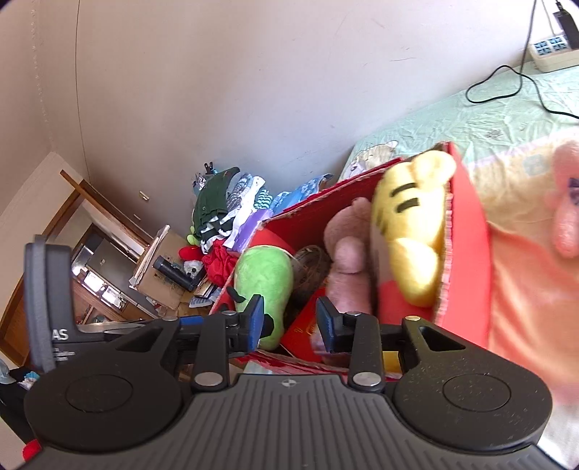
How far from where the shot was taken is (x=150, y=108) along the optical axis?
0.933 metres

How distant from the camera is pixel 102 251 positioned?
3.371m

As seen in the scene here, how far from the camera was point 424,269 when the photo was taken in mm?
133

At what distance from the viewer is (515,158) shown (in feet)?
0.837

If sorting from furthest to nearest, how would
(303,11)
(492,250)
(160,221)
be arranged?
(160,221) > (303,11) > (492,250)

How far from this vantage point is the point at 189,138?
1.004 metres

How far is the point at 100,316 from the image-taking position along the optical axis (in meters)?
2.133

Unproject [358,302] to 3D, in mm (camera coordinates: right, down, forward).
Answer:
(50, 50, 190)

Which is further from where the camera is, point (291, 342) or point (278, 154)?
point (278, 154)

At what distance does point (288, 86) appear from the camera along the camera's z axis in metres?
0.656

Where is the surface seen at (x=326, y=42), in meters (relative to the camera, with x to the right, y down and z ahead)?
(0.085, -0.447, 0.509)

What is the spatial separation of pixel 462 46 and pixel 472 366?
616mm

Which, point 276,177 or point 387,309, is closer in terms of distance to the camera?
point 387,309

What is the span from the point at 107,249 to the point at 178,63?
3722 millimetres

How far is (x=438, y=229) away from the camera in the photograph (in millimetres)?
146

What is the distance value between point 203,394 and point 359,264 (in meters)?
0.170

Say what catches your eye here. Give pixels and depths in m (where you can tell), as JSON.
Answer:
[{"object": "pink plush", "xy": [564, 217]}, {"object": "green plush", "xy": [264, 278], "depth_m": 0.311}]

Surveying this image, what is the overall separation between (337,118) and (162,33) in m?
0.629
